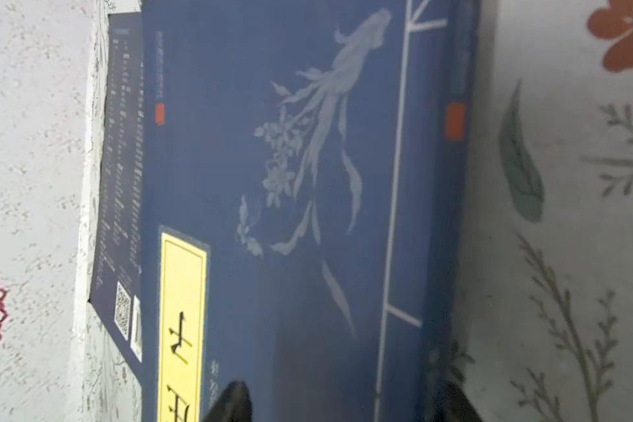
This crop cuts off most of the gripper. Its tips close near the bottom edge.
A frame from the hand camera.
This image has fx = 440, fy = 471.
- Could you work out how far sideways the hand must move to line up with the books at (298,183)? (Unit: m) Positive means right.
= -0.012
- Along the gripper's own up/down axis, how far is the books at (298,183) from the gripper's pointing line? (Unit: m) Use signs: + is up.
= +0.032
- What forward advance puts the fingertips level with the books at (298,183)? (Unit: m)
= 0.038
